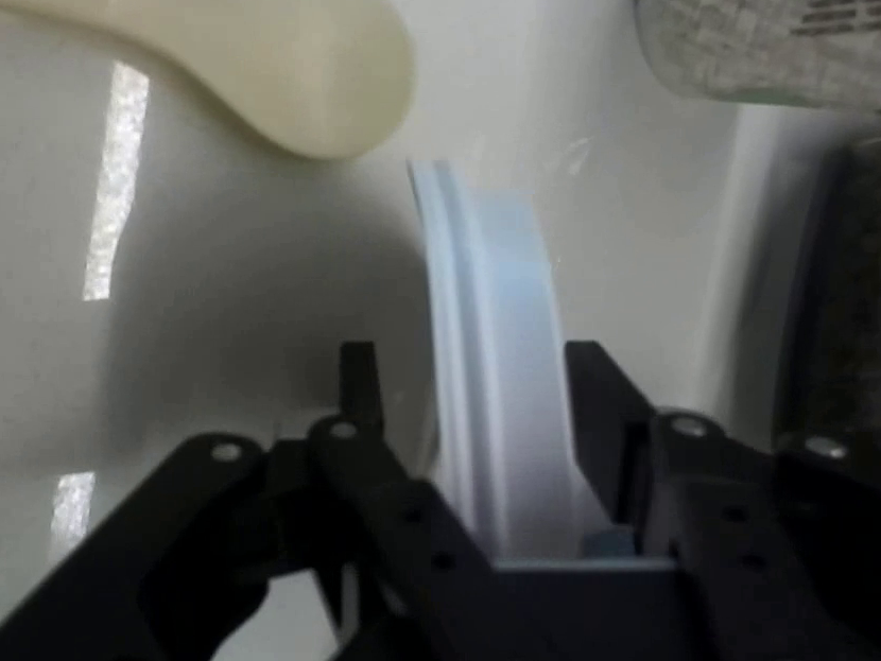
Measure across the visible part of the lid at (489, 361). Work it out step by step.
Actual size ≈ 2.5 cm
Endpoints: (435, 373), (564, 345)
Size in the image = sqrt((564 - 435)^2 + (373 - 345)^2) = 132 px
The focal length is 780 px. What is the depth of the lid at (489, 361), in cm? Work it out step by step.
Depth = focal length * actual size / size in the image = 780 * 2.5 / 132 = 14.8 cm
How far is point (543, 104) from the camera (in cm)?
19.7
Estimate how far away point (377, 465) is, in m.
0.114
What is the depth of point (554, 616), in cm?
8.8
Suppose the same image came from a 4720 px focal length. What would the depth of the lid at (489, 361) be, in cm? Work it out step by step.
Depth = focal length * actual size / size in the image = 4720 * 2.5 / 132 = 89.4 cm
